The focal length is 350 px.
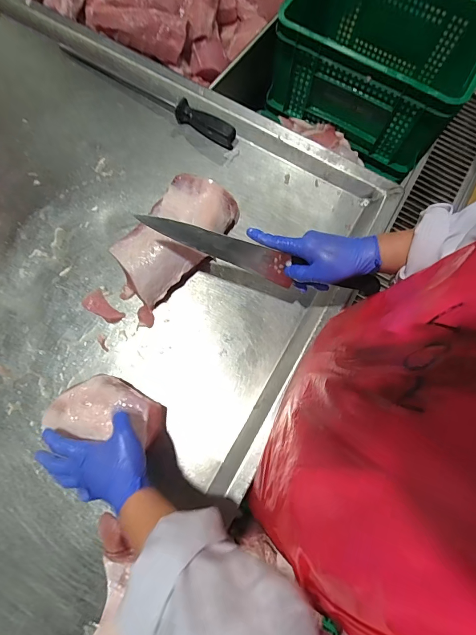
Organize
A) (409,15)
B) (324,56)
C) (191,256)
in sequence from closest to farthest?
1. (191,256)
2. (324,56)
3. (409,15)

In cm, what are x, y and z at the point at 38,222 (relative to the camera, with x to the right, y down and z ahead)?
(-36.0, -17.1, 63.5)

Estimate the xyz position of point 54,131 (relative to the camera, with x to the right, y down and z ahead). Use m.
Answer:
(-0.353, -0.357, 0.677)

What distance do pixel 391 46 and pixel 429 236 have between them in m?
1.042

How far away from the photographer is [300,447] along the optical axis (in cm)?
33.7

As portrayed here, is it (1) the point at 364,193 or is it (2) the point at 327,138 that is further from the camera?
(2) the point at 327,138

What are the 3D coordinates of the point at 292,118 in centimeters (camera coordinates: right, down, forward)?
(16.7, -61.6, 108.9)

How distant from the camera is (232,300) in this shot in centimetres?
60.7

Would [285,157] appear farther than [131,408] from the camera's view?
Yes

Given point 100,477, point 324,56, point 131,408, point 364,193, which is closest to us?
point 100,477

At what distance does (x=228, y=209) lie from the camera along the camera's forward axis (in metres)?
0.613

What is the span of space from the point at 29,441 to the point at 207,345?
31.6 cm

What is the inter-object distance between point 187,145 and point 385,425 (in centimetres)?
62.0

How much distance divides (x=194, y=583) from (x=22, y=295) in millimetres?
520

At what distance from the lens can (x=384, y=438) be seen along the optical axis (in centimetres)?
24.3

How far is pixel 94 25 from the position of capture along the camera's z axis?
0.901m

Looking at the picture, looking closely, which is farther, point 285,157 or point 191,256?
point 285,157

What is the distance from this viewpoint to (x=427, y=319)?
26.8 cm

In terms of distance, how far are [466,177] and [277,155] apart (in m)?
1.497

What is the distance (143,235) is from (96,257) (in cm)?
12.1

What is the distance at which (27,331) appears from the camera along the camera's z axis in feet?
1.945

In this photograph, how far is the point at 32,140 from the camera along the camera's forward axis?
0.668 meters

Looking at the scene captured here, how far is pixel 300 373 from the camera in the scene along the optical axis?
450 millimetres
